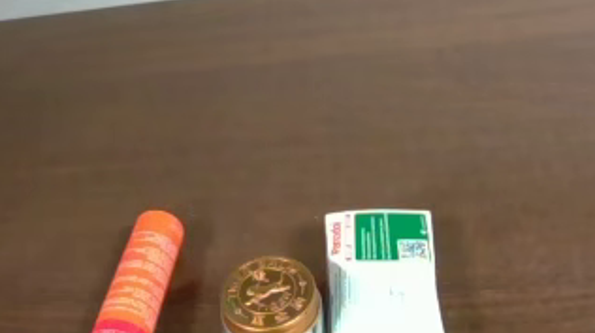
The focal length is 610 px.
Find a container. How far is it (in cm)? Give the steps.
Location: (273, 320)
Opposite edges: (223, 328), (322, 328)
Apparent size = 322 - 223 = 99 px
Actual size ≈ 4.0 cm
Distance = focal length · actual size / apparent size = 610 · 4.0 / 99 = 24.6 cm
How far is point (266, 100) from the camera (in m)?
0.450
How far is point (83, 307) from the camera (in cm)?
32.3
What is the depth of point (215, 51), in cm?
52.1
